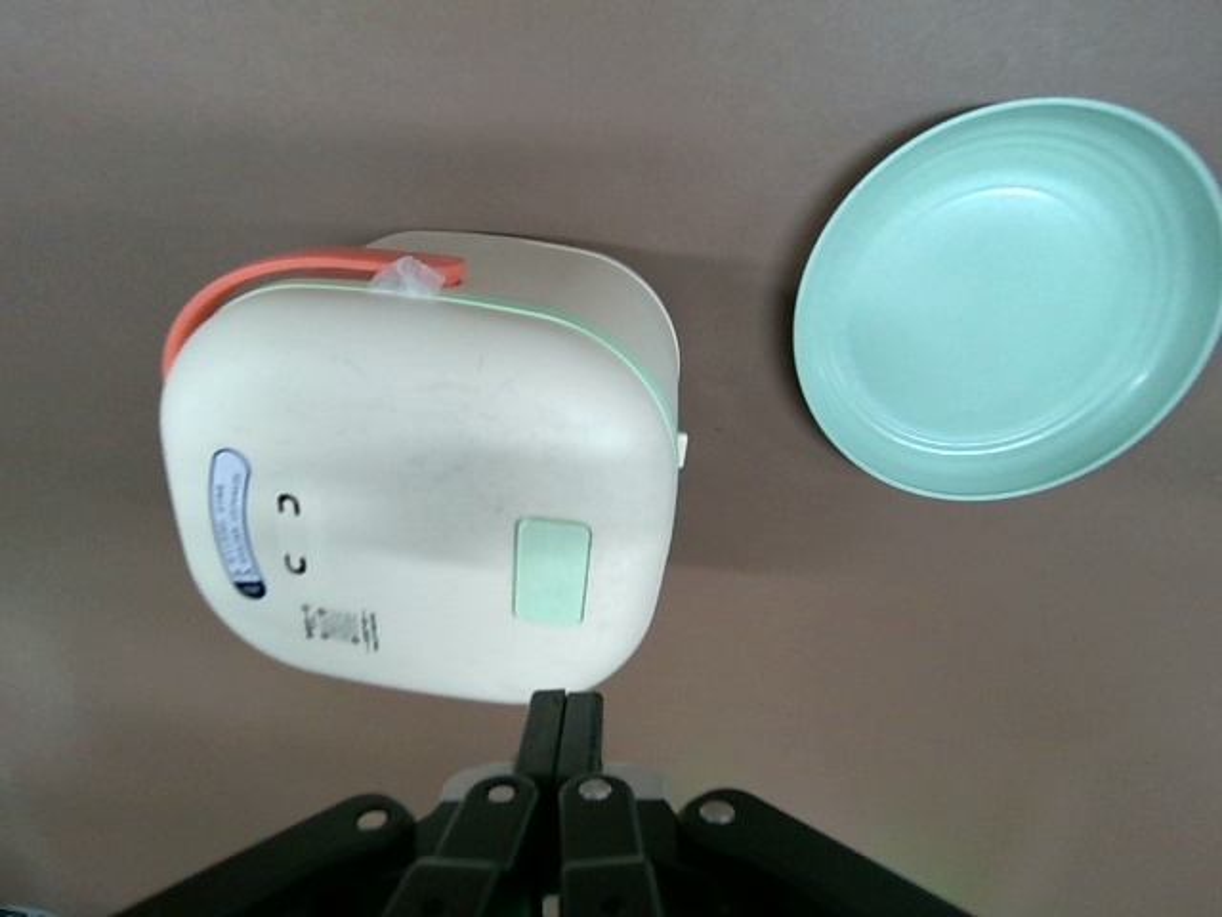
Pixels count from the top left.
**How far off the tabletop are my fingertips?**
11.0 inches

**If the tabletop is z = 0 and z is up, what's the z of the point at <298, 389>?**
7.2 inches

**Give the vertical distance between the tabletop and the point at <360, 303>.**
6.4 inches

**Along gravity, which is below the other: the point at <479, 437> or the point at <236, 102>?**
the point at <236, 102>

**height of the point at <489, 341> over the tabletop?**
6.6 inches

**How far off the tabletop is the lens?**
15.4 inches

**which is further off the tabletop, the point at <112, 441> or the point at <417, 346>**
the point at <417, 346>

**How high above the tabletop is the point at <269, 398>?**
7.2 inches

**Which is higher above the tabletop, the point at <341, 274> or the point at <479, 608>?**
the point at <479, 608>

